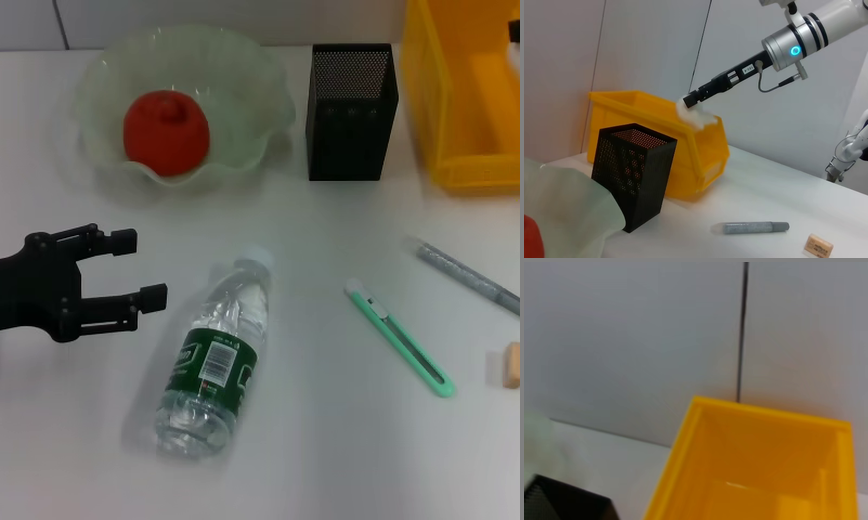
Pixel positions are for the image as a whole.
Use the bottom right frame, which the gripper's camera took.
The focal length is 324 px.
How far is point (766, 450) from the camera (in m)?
0.321
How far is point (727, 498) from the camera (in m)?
0.356
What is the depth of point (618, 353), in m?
0.329
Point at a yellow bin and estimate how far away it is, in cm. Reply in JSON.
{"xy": [754, 471], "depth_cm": 34.6}
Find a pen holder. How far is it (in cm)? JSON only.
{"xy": [557, 501], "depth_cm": 27.5}
